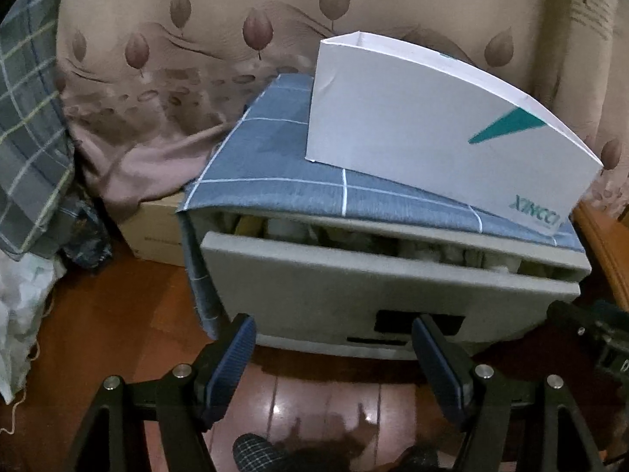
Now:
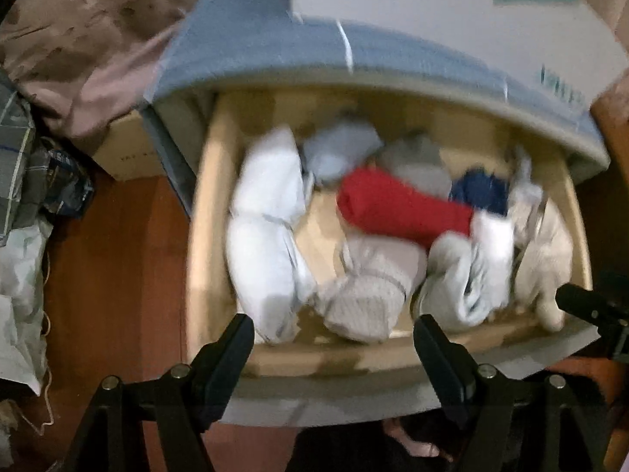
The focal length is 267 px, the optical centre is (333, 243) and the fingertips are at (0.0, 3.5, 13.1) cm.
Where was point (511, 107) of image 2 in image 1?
[486, 239]
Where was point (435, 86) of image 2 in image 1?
[415, 227]
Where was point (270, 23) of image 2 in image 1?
[289, 159]
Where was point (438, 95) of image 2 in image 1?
[417, 235]
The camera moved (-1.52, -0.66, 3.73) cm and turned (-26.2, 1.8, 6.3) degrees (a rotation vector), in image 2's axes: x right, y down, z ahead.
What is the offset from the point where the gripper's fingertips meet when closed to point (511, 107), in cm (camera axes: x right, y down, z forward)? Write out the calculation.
Same point in image 1: (486, 239)
Lens distortion: too large to triangulate
Depth by eye ≈ 15.8 cm
Right of the camera ≈ 14.3 cm
Down from the camera ≈ -10.9 cm
From the fingertips = (right, down, depth) − fingertips = (14.3, -10.9, 15.8) − (0.0, 3.5, 13.1) = (14.3, -14.4, 2.7) cm
Between the fingers? no
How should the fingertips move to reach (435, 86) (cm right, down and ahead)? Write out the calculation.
Same point in image 1: (415, 227)
Lens distortion: too large to triangulate
Depth by eye ≈ 14.8 cm
Right of the camera ≈ 6.9 cm
Down from the camera ≈ -10.6 cm
From the fingertips = (right, down, depth) − fingertips = (6.9, -10.6, 14.8) − (0.0, 3.5, 13.1) = (6.9, -14.1, 1.7) cm
Between the fingers? no
